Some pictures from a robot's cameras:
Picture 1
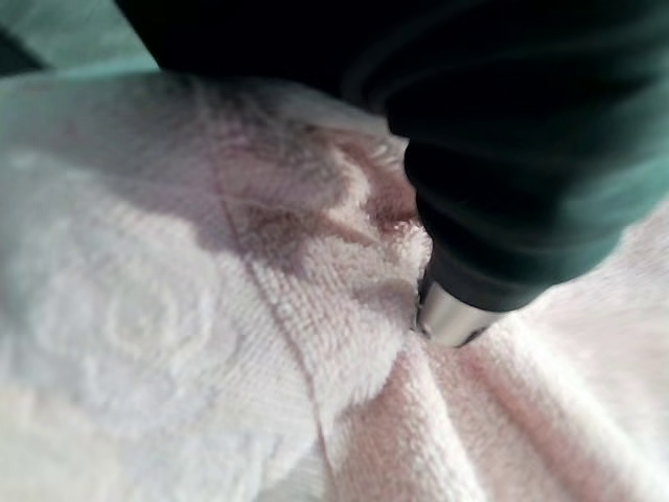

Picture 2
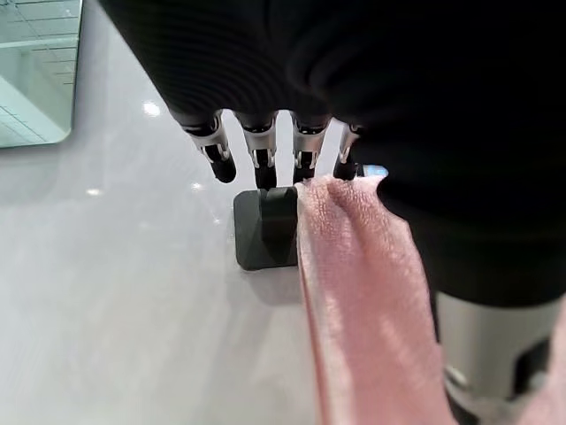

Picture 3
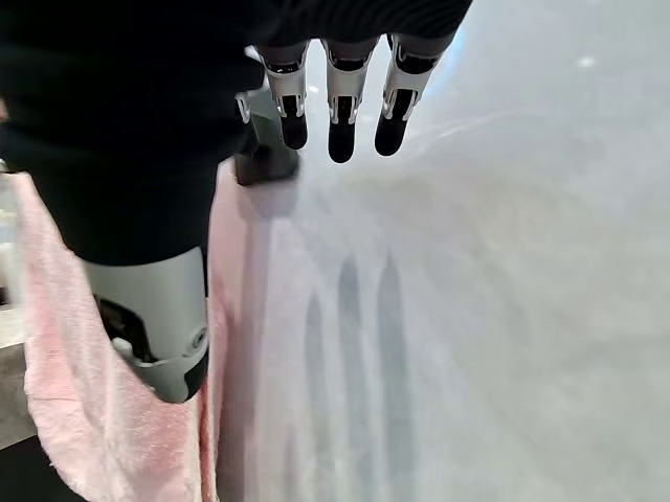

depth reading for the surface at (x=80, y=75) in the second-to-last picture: 27.7 centimeters
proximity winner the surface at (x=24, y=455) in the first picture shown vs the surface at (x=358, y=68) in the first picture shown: The surface at (x=358, y=68) in the first picture shown
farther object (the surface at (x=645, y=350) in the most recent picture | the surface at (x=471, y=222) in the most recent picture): The surface at (x=471, y=222) in the most recent picture
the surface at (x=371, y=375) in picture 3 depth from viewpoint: 25.1 centimeters
